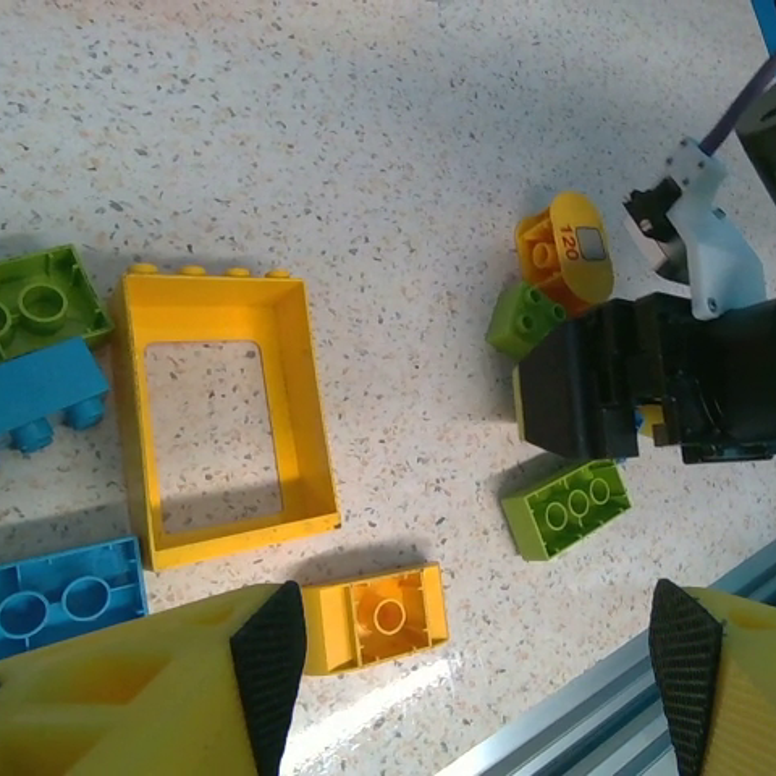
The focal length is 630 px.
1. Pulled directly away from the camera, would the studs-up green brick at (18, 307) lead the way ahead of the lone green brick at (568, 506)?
No.
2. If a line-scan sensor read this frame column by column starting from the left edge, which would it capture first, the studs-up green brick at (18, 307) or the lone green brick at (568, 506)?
The studs-up green brick.
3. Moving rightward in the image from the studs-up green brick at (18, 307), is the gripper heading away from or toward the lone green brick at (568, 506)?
Toward.
